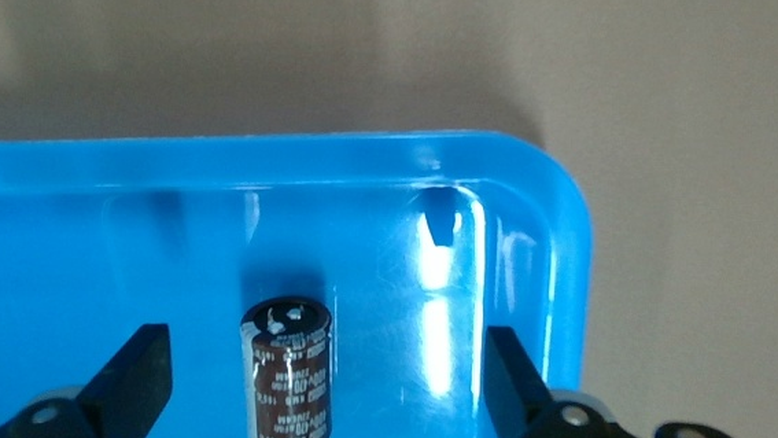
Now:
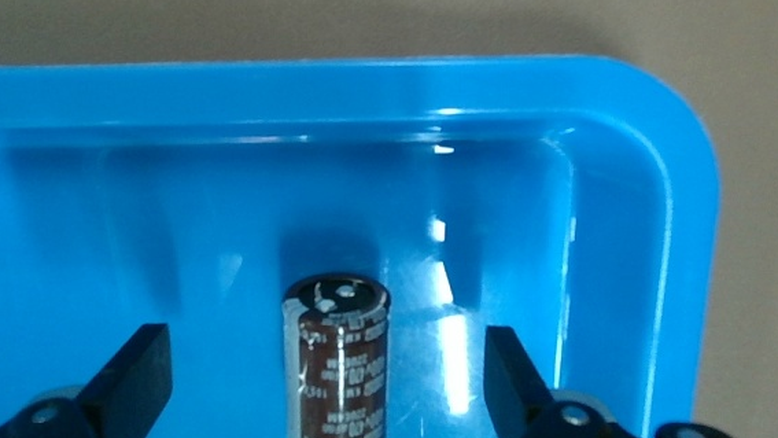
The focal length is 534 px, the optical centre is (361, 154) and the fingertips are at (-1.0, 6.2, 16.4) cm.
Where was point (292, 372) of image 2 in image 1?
[249, 383]
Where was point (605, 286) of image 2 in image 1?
[507, 308]
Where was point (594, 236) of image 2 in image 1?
[499, 268]
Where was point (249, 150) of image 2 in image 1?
[226, 198]
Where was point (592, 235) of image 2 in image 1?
[498, 267]
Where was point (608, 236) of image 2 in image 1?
[509, 269]
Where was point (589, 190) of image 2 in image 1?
[496, 230]
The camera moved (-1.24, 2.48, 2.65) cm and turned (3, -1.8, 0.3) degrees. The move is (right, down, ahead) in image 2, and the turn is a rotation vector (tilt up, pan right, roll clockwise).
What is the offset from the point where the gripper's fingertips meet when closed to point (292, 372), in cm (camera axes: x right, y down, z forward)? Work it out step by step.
In image 1: (249, 383)
Lens distortion: small
Without the rotation = (249, 383) rotated by (-3, 1.8, -0.3) degrees = (265, 416)
Parallax in y = 416 - 372 = 44 px
Pixels from centre = 416 - 154 = 262 px
Depth = (focal length * move down - pixels from centre * move ahead) / parallax = (534 * 2.48 - 262 * 2.65) / 44 = (1324.32 - 694.3) / 44 = 630.02 / 44 = 14.3 cm
Right of the camera = (x - centre x) * depth / focal length = (292 - 361) * 14.3 / 534 = -1.8 cm
Down from the camera = (y - centre y) * depth / focal length = (372 - 154) * 14.3 / 534 = 5.8 cm
From the fingertips = (right, down, depth) - fingertips = (-1.8, 5.8, 14.3) - (-1.0, 6.2, 16.4) = (-0.8, -0.4, -2.1) cm
Between the fingers? yes
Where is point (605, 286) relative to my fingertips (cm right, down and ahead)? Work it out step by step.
In image 1: (507, 308)
Lens distortion: small
Without the rotation = (507, 308) rotated by (-3, 1.8, -0.3) degrees = (529, 340)
Parallax in x = 529 - 605 = -76 px
Pixels from centre = 529 - 361 = 168 px
Depth = (focal length * move right - pixels from centre * move ahead) / parallax = (534 * (-1.24) - 168 * 2.65) / (-76) = (-662.16 - 445.2) / (-76) = -1107.36 / (-76) = 14.6 cm
Right of the camera = (x - centre x) * depth / focal length = (605 - 361) * 14.6 / 534 = 6.7 cm
Down from the camera = (y - centre y) * depth / focal length = (286 - 154) * 14.6 / 534 = 3.6 cm
From the fingertips = (right, down, depth) - fingertips = (6.7, 3.6, 14.6) - (-1.0, 6.2, 16.4) = (7.7, -2.6, -1.8) cm
Between the fingers? no
